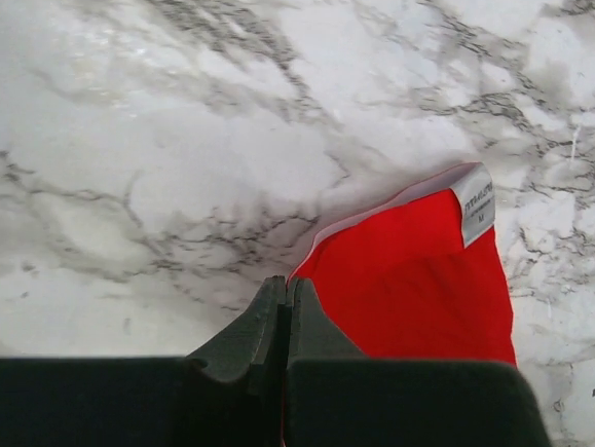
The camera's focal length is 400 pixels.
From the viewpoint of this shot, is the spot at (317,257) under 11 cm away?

no

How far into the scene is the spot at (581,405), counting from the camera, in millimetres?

299

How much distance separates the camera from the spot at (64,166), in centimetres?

18.5

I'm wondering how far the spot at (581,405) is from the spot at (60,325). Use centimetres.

36.5

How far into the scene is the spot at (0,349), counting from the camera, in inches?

8.0

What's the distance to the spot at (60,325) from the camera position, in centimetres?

20.5

